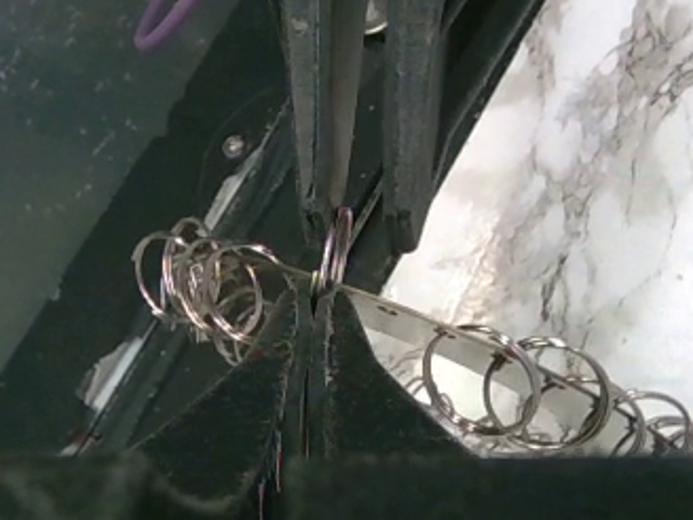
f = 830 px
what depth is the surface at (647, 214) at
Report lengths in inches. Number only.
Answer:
14.2
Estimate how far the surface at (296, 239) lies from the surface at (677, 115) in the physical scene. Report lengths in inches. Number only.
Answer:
7.3
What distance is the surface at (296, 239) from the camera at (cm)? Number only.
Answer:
40.4
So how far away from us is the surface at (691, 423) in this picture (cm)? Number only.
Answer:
32.8
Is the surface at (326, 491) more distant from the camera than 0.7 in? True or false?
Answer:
True.
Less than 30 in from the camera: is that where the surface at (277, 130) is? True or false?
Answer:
True.
